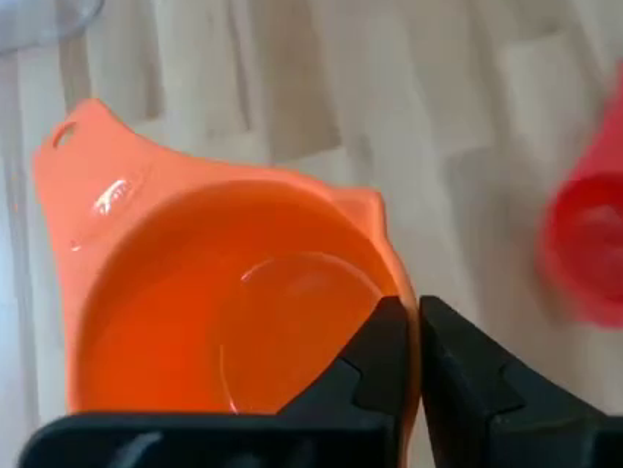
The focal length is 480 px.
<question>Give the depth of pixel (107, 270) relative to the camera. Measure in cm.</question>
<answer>About 12.7 cm.</answer>
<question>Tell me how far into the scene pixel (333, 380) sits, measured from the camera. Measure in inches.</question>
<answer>It's 2.6 in away.</answer>
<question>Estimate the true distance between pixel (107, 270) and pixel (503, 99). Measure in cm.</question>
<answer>Approximately 19.2 cm.</answer>
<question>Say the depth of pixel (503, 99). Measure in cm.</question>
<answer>Approximately 22.5 cm.</answer>
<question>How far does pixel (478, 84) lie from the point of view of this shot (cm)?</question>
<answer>23.0 cm, roughly.</answer>
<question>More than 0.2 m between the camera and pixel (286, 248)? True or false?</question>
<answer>False</answer>
